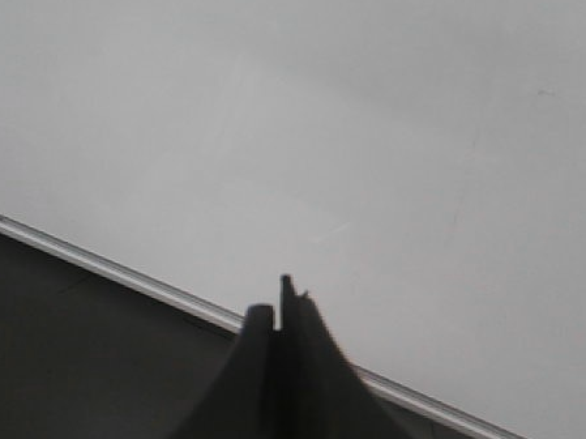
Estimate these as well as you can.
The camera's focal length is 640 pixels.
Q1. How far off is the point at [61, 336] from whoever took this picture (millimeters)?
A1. Looks like 1224mm.

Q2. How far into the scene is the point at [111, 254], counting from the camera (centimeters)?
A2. About 53.2cm.

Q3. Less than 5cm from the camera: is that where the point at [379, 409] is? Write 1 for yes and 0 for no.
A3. 0

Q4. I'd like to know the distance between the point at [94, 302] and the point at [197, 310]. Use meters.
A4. Close to 0.802m.

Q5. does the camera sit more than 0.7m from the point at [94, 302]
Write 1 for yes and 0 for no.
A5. 1

